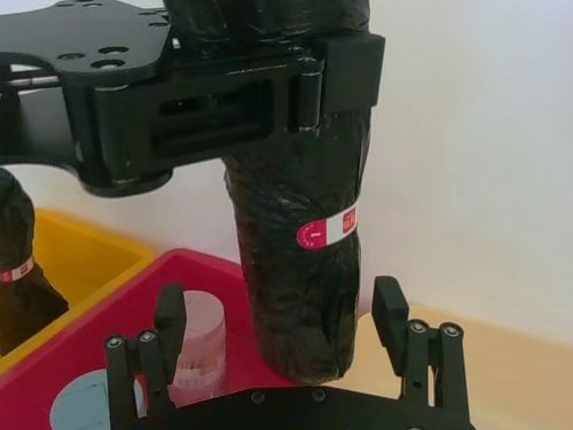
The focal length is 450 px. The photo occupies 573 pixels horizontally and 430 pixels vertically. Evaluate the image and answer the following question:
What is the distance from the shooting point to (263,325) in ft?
0.518

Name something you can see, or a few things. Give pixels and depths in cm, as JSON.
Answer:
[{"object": "small red label", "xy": [331, 228], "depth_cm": 13.6}, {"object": "roll", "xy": [293, 266], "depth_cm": 14.0}]

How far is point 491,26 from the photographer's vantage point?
252mm

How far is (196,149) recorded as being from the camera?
0.305 feet

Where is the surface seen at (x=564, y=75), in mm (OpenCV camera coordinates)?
(151, -76, 249)

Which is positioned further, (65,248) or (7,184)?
(65,248)

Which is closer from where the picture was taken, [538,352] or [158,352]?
[158,352]

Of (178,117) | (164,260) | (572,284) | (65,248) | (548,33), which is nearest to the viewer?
(178,117)

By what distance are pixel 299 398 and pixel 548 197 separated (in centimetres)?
23.5

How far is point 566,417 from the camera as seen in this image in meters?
0.325

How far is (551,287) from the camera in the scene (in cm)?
30.5

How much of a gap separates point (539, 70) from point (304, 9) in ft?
0.681

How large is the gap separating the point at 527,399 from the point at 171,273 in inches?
11.40

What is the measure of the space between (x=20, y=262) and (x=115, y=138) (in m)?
0.306

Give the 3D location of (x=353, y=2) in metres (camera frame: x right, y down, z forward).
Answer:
(0.016, -0.051, 0.106)

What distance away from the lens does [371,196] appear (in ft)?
1.066

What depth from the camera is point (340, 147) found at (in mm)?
121

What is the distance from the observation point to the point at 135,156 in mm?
84
